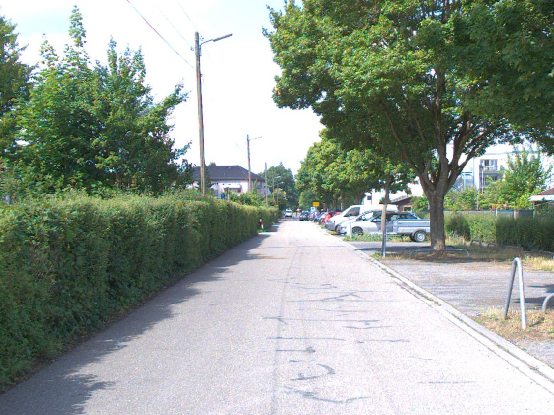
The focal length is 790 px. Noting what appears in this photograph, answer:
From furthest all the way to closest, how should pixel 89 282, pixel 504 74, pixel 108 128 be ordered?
pixel 108 128 > pixel 504 74 > pixel 89 282

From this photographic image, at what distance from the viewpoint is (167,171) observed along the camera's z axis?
23.1 m

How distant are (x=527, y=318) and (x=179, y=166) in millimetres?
14802

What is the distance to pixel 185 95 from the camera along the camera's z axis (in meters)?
22.1

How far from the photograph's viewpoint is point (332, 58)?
2149cm

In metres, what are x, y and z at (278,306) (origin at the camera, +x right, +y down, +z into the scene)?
(0.02, 1.50, 12.68)

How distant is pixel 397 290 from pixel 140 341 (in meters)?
7.13

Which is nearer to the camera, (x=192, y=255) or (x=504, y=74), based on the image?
(x=504, y=74)

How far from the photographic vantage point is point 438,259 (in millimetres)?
23728

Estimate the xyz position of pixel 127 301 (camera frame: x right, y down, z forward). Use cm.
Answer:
(-230, 138, 1230)

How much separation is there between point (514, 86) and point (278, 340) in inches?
195

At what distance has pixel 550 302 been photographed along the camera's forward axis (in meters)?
12.9

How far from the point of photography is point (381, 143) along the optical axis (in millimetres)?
30929

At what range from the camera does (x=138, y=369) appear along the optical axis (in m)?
7.62

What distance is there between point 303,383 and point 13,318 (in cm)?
271

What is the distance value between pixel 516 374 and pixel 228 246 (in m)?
22.6

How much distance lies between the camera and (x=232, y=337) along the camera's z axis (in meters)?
9.57

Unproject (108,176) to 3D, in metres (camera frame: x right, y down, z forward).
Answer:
(-4.78, -0.85, 22.77)

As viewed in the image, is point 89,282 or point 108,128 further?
point 108,128

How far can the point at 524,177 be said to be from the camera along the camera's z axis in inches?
1761

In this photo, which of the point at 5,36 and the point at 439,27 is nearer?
the point at 439,27

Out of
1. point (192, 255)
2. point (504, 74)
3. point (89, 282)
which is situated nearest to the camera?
point (89, 282)

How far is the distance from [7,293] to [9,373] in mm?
788
